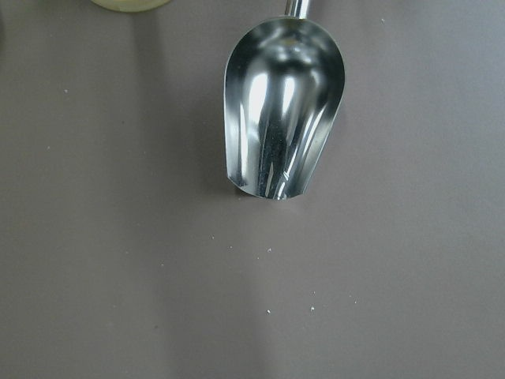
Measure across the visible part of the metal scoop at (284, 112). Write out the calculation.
True size ≈ 14.8 cm
Edges: (284, 15), (284, 199)
Size in pixels = 199 - 15 = 184 px
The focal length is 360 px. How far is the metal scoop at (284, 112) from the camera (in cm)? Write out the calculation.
Distance from the camera = focal length * true size / size in pixels = 360 * 14.8 / 184 = 29.0 cm
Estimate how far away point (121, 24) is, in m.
0.348
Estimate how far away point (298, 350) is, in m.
0.328
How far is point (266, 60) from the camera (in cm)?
30.4
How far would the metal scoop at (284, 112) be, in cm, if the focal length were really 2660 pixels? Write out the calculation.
Distance from the camera = focal length * true size / size in pixels = 2660 * 14.8 / 184 = 214.0 cm
